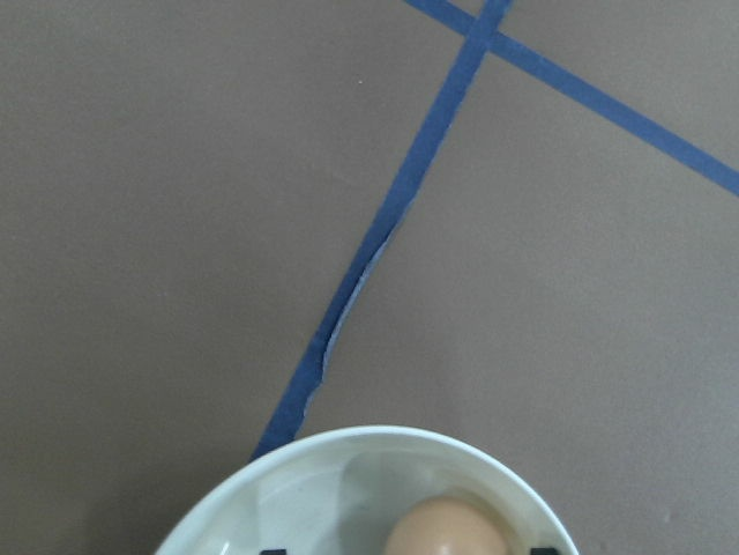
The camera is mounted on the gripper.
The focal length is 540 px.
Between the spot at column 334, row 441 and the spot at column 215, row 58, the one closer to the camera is the spot at column 334, row 441.
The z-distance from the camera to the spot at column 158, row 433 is 17 cm.
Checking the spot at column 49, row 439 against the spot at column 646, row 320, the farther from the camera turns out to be the spot at column 646, row 320.
